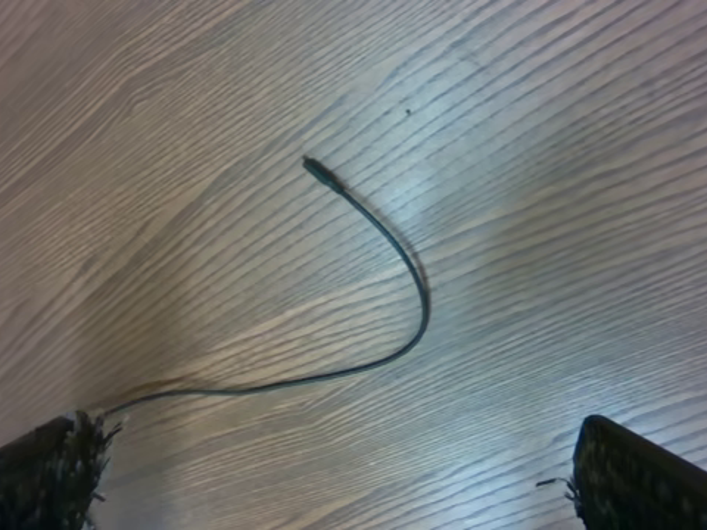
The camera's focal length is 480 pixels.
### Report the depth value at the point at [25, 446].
7.3 cm

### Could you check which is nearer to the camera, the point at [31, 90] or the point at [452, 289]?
the point at [452, 289]

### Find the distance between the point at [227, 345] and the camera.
39.9 cm

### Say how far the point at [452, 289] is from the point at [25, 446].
29.5 cm

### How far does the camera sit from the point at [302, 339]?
38.0 cm

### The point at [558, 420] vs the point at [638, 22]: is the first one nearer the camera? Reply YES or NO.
NO

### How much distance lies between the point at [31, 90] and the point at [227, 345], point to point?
27.4 cm

